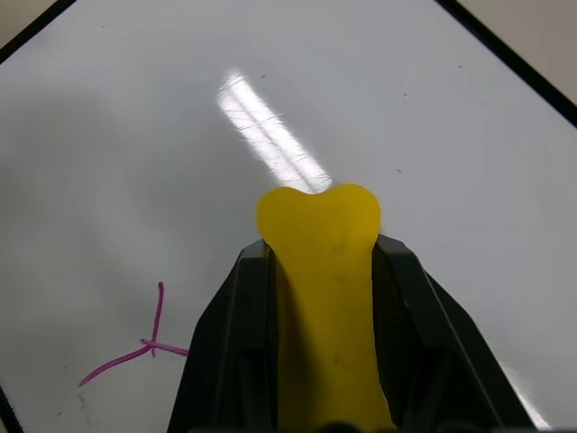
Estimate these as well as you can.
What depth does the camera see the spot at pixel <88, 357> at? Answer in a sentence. The range from the camera to the spot at pixel <88, 357> is 12.0 centimetres.
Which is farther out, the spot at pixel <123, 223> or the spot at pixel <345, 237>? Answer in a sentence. Comparing the spot at pixel <345, 237> and the spot at pixel <123, 223>, the more distant object is the spot at pixel <123, 223>.
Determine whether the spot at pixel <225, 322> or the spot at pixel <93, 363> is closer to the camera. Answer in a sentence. Between the spot at pixel <225, 322> and the spot at pixel <93, 363>, the one closer to the camera is the spot at pixel <225, 322>.
